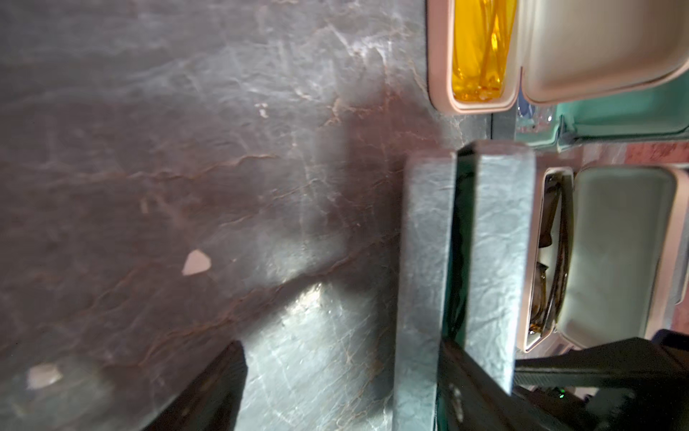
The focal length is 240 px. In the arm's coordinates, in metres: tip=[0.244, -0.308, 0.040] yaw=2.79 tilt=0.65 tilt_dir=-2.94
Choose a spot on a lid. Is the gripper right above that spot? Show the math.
Lid: pixel (628, 297)
Where the gripper would land: (311, 316)
Offset right in the image ≈ 0.263 m
Offset up in the image ≈ -0.034 m (measured parallel to the ground, though from here the point appears above the landing spot)
Image right, in the arm's axes = (cos(yaw), sin(yaw)) = (cos(2.79), sin(2.79)) = (-0.939, 0.344)
Image up, in the arm's axes = (-sin(yaw), cos(yaw)) = (-0.344, -0.939)
Move = offset right · image right + offset up · image up = 0.263 · (-0.939, 0.344) + (-0.034) · (-0.344, -0.939) = (-0.235, 0.122) m
Goal = tip + move = (0.244, -0.308) + (-0.235, 0.122) = (0.009, -0.186) m
Length of the move = √((-0.235)² + 0.122²) = 0.265 m
Lined up (within 0.02 m)? 0.265 ≥ 0.02, so no
